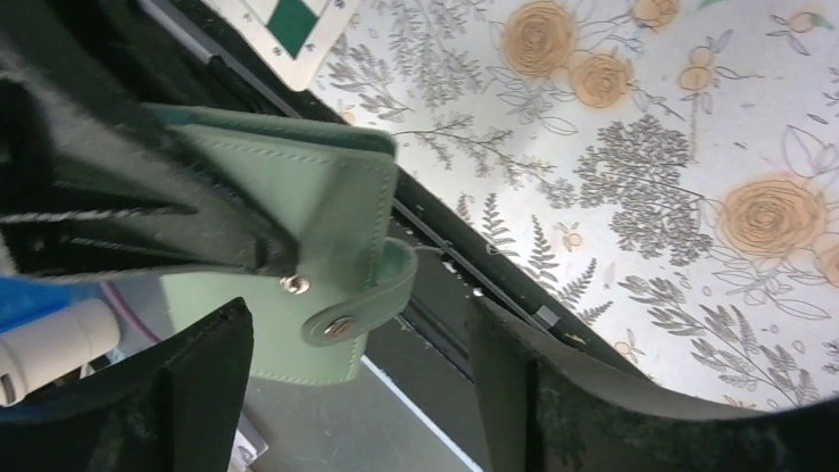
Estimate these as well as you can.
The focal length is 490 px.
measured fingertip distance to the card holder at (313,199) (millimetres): 35
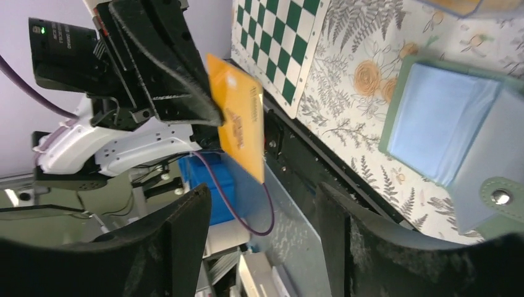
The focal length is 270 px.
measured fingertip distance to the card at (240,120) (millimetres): 51
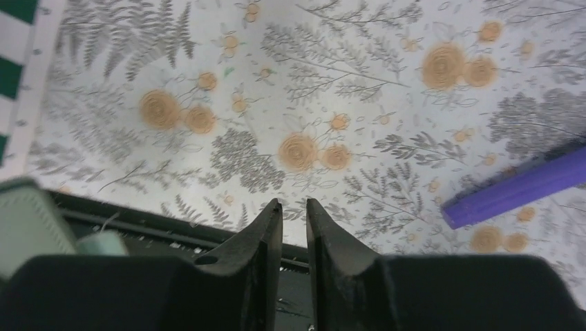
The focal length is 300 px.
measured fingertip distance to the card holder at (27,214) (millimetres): 113
